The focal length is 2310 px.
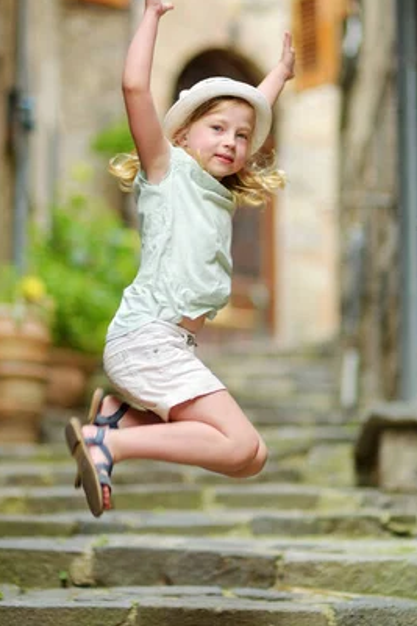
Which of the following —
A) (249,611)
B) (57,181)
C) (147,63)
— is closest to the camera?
(147,63)

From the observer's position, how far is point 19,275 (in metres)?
15.1

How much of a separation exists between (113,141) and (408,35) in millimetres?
12065

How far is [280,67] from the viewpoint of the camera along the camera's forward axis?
5.74 meters

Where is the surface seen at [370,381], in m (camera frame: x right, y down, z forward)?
(1.08, 0.46, 15.47)

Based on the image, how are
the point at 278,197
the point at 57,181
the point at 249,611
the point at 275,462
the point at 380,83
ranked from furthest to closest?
the point at 278,197 > the point at 57,181 > the point at 380,83 > the point at 275,462 > the point at 249,611

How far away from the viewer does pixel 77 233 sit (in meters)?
17.0

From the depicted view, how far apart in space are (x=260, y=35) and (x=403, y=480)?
1771 centimetres

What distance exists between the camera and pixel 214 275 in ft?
18.1

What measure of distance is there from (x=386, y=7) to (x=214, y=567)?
22.6 ft

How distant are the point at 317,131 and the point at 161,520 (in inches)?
746

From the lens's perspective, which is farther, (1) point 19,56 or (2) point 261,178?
(1) point 19,56

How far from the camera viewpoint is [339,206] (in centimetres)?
1936

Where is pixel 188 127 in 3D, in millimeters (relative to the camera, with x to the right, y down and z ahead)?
(-49, -452, 5627)

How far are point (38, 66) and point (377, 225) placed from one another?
22.7 feet

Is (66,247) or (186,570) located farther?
(66,247)

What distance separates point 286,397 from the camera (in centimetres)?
1694

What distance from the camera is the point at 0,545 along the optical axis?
7.44 meters

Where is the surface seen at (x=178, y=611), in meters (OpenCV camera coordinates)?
(-0.08, 0.82, 6.40)

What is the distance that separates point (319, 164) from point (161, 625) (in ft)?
68.7

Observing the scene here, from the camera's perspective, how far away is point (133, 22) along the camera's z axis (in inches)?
988

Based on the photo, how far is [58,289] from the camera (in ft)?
50.8
